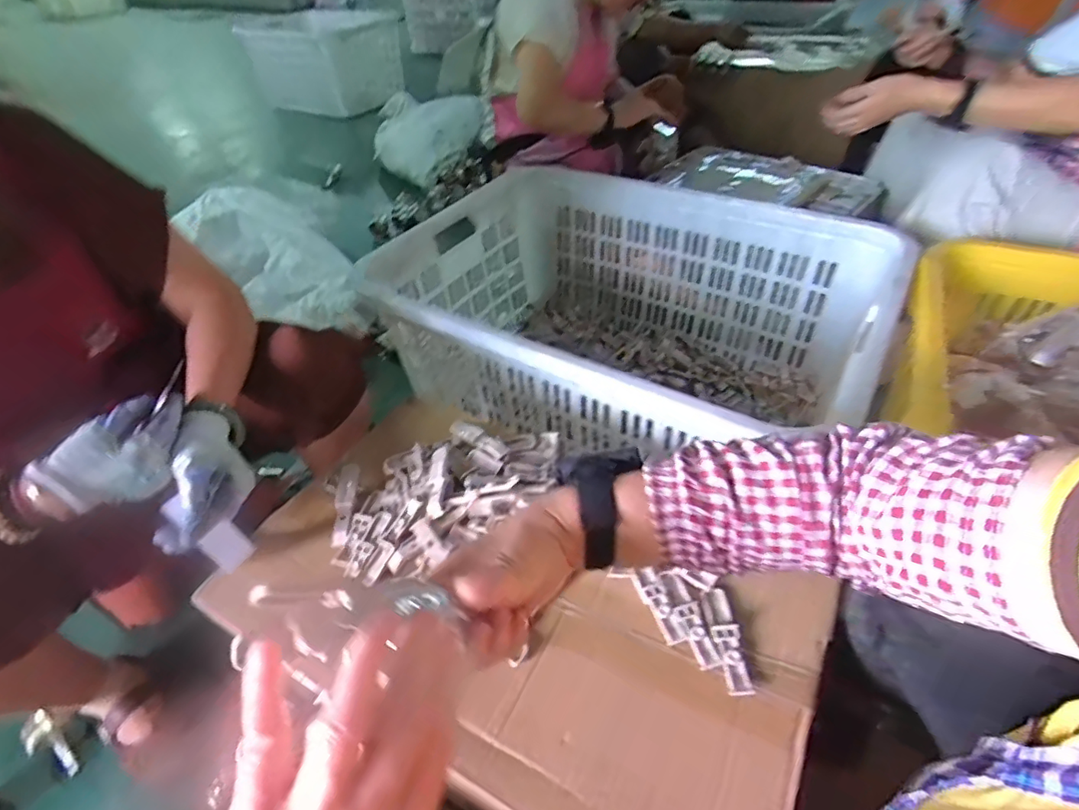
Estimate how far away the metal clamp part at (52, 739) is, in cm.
77.7
